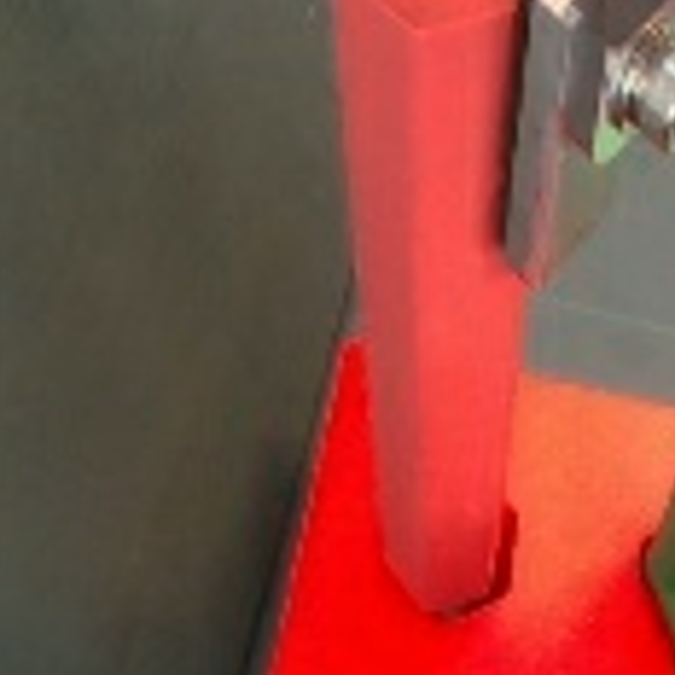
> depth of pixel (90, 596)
24.7 centimetres
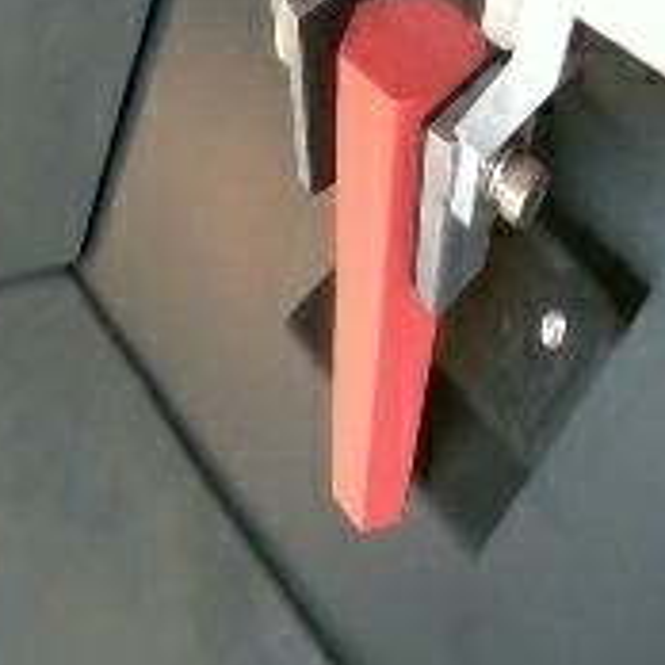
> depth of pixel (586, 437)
25.4 centimetres
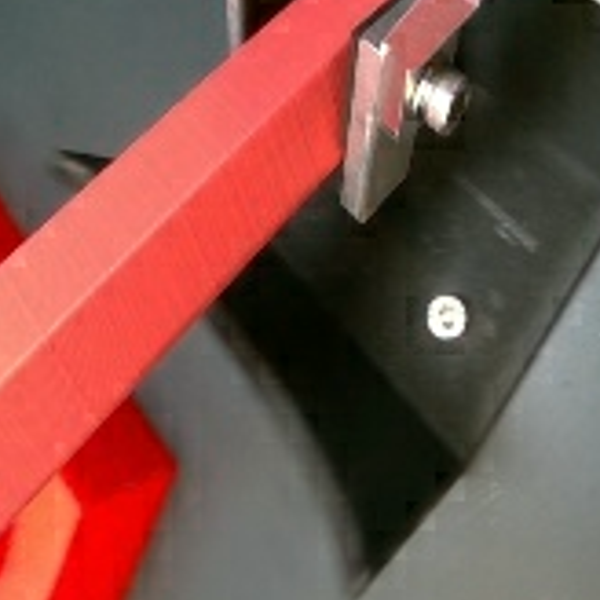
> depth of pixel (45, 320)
10.5 centimetres
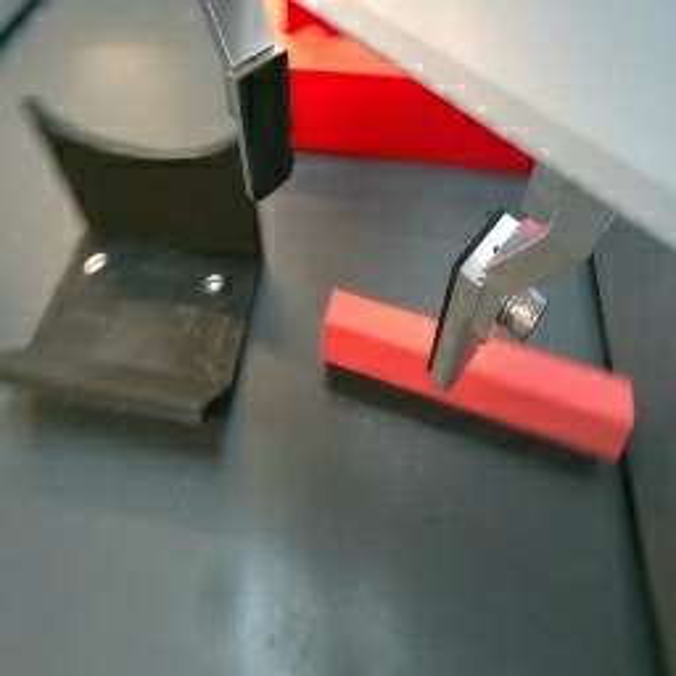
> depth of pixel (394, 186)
29.5 centimetres
